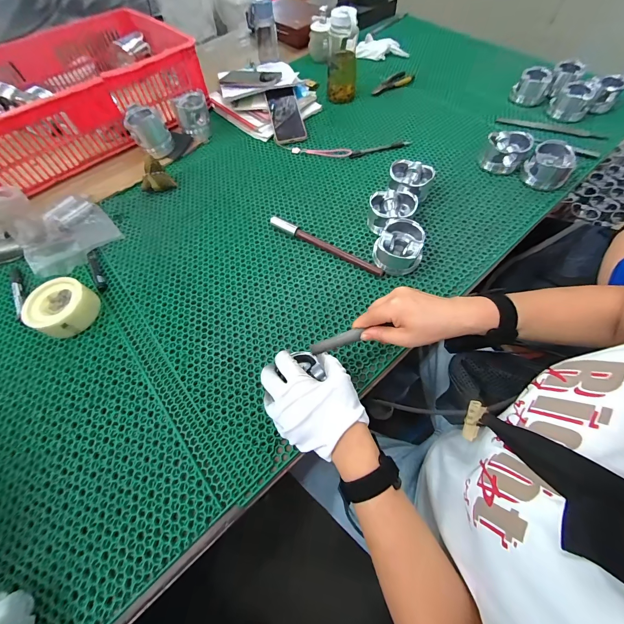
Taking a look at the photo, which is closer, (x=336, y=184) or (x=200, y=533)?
(x=200, y=533)

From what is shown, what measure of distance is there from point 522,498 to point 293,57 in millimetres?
1221

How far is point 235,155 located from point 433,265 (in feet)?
1.813

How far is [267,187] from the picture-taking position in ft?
2.085

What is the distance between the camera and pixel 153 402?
0.422 meters

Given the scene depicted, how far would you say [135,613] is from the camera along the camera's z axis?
31.7cm

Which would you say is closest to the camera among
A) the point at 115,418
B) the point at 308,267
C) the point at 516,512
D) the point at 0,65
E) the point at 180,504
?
the point at 516,512

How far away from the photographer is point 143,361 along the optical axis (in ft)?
1.488

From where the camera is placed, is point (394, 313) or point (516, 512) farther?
point (394, 313)

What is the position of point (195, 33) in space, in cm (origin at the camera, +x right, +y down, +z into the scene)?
(-79.4, -188.8, 188.6)

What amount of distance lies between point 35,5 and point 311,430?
7.607 ft

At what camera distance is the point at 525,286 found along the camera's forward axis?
0.709 meters

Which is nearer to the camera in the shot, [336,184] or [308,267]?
[308,267]

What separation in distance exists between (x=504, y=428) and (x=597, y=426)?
6.2cm

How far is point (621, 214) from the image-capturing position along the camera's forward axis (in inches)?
36.35

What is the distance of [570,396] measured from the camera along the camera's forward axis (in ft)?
0.744

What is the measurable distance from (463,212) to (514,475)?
1.654ft

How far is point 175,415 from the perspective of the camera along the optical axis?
1.350 ft

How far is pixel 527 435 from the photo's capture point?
0.747 ft

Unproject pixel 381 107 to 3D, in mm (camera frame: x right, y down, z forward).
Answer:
(185, -551, 752)

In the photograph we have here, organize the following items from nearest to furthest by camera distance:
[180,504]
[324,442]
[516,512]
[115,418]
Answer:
1. [516,512]
2. [324,442]
3. [180,504]
4. [115,418]

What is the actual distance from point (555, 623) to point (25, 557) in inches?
20.91

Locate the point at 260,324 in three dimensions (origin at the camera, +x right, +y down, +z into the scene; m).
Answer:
(-0.088, 0.021, 0.473)
